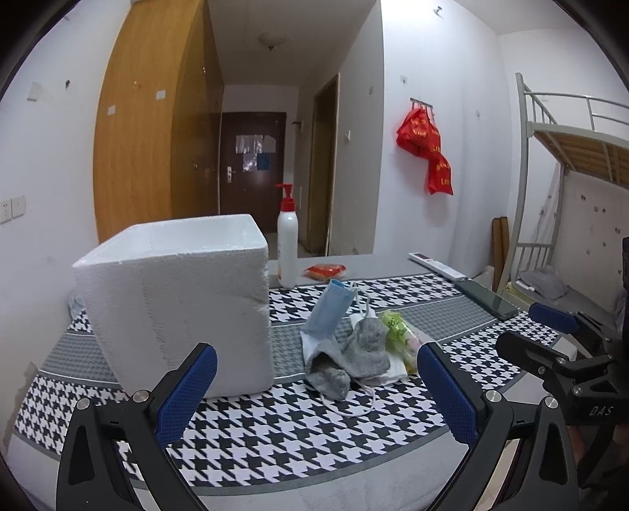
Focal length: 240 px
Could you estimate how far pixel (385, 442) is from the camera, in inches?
7.1
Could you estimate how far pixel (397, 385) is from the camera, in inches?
9.9
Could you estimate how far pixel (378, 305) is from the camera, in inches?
16.8
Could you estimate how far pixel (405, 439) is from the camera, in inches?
7.1
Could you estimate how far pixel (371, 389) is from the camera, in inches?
9.6
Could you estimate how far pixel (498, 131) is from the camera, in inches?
58.3
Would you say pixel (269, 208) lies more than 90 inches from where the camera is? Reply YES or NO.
YES
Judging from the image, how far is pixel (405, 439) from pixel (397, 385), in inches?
3.0
